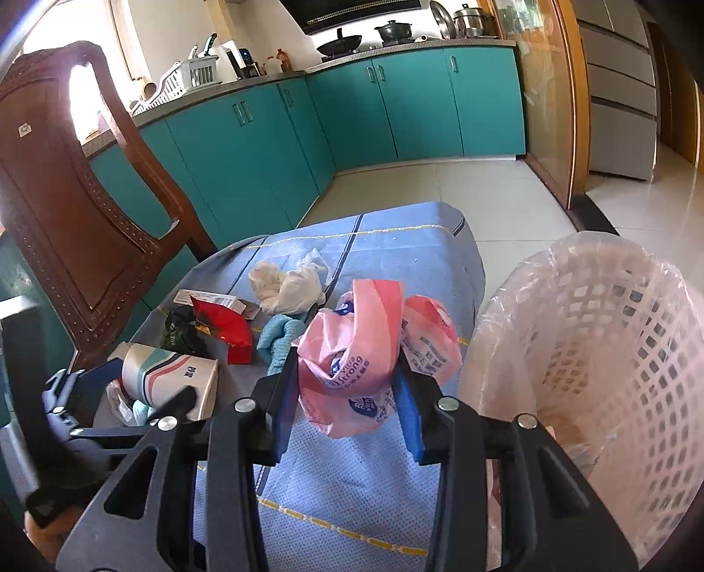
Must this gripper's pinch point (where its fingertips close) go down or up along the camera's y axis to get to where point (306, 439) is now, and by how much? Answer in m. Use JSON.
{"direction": "down", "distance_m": 0.073}

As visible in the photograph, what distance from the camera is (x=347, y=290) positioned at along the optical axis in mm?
273

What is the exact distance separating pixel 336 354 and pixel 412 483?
103 mm

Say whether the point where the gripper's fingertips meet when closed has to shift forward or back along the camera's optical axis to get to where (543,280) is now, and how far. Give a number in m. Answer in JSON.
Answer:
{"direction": "forward", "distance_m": 0.020}

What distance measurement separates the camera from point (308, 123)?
4.381ft

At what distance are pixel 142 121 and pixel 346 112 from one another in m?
1.237

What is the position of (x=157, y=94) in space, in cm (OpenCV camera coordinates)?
(-74.1, -74.3, 65.0)

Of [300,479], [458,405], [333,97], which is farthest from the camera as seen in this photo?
[333,97]

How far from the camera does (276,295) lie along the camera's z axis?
0.254m

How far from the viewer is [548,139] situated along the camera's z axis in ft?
2.976

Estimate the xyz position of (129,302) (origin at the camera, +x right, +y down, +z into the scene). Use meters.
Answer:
(-0.298, 0.023, 0.279)

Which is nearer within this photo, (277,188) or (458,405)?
(458,405)

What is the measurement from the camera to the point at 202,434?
6.6cm

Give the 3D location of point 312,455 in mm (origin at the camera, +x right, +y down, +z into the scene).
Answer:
(-25, 117, 159)

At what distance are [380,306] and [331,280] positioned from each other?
0.610 feet

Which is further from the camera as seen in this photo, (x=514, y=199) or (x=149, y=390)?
(x=514, y=199)

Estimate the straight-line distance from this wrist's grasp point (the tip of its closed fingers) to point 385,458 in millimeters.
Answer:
76

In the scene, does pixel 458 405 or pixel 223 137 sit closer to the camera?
pixel 458 405

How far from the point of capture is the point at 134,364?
168 mm

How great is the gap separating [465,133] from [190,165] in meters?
1.449

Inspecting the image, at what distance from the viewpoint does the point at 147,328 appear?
1.011 feet

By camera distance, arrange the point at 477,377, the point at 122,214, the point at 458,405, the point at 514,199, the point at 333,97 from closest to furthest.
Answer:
the point at 458,405
the point at 477,377
the point at 122,214
the point at 514,199
the point at 333,97

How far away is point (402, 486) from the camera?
0.126 m

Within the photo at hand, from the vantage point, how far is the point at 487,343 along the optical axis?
13.0cm

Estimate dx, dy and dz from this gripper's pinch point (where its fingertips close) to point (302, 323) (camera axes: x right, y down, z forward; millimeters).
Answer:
(-40, -5, 97)

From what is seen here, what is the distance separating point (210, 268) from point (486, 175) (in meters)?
1.436

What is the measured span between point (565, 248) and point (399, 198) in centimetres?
121.6
